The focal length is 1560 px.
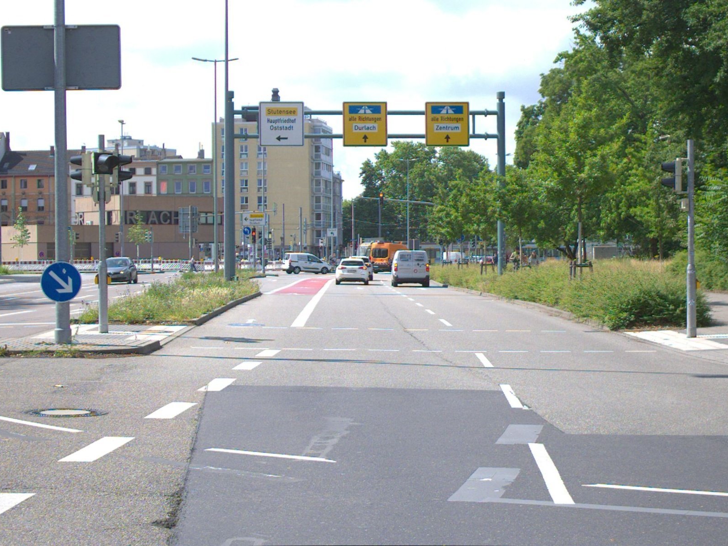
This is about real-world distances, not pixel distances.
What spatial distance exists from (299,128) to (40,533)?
174 ft

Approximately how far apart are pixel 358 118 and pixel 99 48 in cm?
3835

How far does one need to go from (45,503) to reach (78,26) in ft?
48.9

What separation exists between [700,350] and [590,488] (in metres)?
14.6

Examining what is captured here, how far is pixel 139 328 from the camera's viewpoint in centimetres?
2748

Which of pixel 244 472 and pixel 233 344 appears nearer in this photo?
pixel 244 472

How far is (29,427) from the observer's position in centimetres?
1290

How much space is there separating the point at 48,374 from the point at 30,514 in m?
9.50

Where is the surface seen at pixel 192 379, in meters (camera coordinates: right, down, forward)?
(-1.97, 1.21, 17.90)

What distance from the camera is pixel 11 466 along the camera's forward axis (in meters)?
10.6

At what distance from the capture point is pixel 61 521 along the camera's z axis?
28.3 feet

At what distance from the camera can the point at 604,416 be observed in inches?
565

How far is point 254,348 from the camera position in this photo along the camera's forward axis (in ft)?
78.2

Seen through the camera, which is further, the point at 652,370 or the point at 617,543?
the point at 652,370

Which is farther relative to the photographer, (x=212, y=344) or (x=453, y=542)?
(x=212, y=344)

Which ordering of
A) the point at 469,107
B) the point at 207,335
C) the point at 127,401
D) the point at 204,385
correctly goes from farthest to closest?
the point at 469,107 > the point at 207,335 > the point at 204,385 > the point at 127,401

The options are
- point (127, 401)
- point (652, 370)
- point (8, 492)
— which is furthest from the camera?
point (652, 370)

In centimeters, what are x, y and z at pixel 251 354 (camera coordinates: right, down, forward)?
(-161, 116, 2231)

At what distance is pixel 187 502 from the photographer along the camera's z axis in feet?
30.7

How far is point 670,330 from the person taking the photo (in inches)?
1141

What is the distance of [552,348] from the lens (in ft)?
80.2

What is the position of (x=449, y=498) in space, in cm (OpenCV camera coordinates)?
(51, 135, 941)

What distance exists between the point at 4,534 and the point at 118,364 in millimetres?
11718
